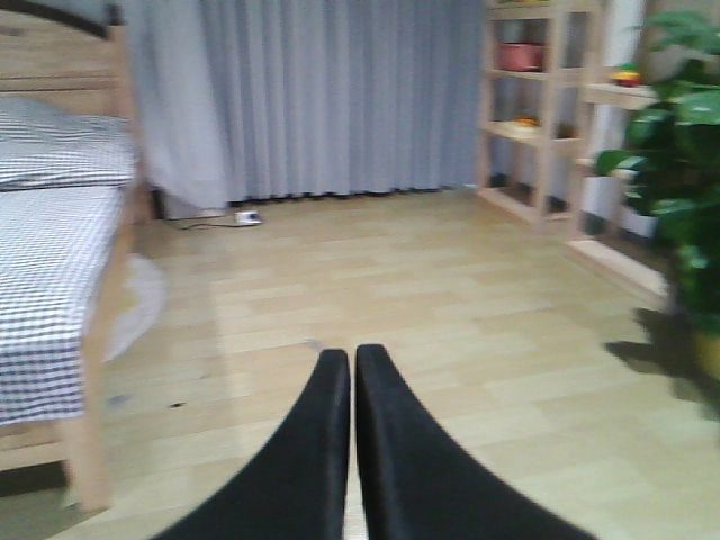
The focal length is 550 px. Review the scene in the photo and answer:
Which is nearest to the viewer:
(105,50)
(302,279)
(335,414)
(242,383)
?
(335,414)

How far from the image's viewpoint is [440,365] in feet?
5.451

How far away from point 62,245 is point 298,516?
4.354 feet

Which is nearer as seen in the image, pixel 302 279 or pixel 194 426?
pixel 194 426

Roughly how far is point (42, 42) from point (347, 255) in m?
1.894

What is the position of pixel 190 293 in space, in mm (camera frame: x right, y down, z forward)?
(-596, 179, 2122)

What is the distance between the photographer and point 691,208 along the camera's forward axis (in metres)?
1.585

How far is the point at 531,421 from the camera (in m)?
1.427

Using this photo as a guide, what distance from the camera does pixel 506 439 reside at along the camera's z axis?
53.89 inches

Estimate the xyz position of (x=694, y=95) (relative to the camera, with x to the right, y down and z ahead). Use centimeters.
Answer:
(88.6, -38.6, 143.6)

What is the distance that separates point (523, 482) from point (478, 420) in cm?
21.3

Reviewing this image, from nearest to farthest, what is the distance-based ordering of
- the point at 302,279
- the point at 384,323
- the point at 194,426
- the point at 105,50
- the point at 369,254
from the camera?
the point at 194,426 → the point at 384,323 → the point at 302,279 → the point at 369,254 → the point at 105,50

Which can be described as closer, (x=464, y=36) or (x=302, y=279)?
(x=302, y=279)

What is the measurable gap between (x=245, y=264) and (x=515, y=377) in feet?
4.087

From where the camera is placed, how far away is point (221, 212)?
2978 mm

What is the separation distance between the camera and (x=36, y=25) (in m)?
2.790

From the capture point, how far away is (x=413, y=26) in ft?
11.218

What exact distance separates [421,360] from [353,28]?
6.912ft

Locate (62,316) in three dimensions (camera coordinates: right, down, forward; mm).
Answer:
(-508, 126, 1001)

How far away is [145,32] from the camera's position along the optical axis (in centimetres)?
303.1

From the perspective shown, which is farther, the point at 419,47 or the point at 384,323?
the point at 419,47

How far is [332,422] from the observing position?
9.1 centimetres

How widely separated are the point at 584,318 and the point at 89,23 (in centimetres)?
270.3
